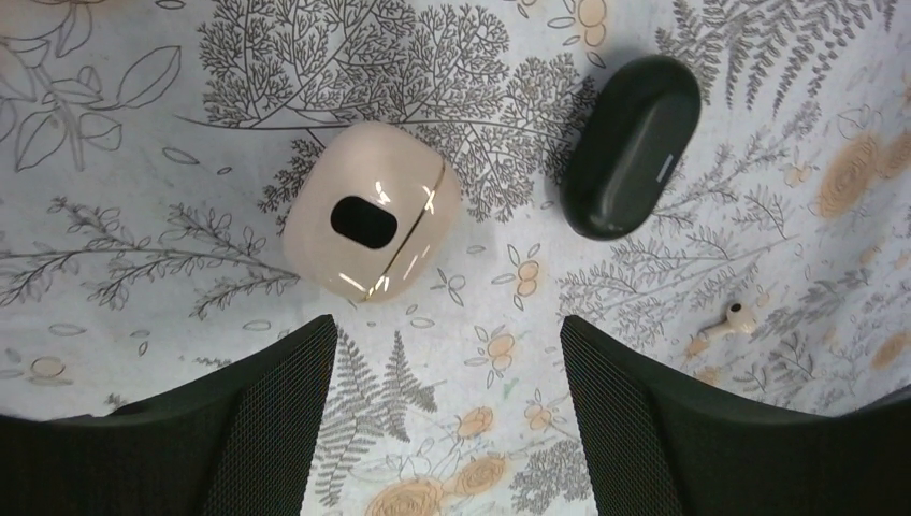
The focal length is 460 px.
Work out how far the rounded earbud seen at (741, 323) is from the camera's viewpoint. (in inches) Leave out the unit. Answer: 9.9
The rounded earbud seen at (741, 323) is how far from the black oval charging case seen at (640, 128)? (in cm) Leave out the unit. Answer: 15.7
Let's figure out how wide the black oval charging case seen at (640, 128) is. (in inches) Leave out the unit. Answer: 1.4
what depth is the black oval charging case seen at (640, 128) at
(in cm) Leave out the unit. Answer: 15.2
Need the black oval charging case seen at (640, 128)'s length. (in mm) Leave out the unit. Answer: 65
